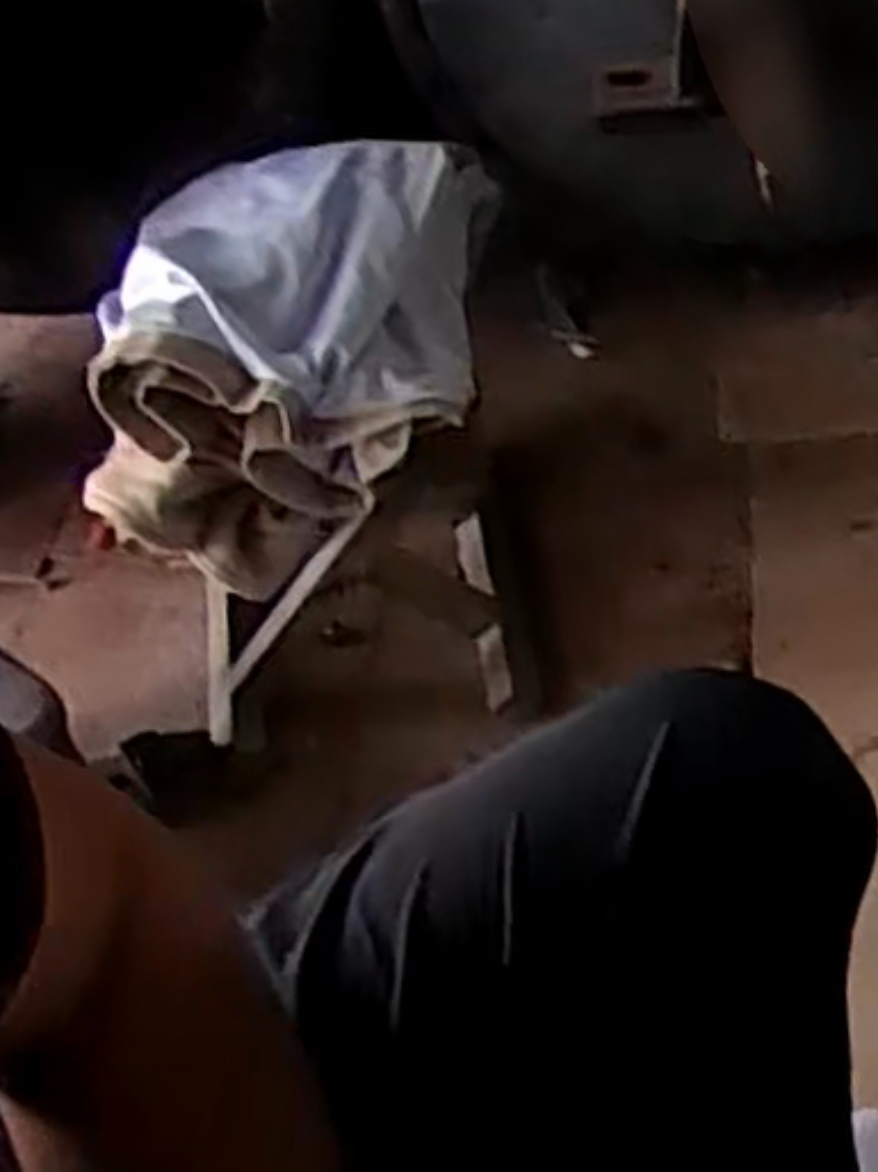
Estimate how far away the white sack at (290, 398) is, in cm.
99.7
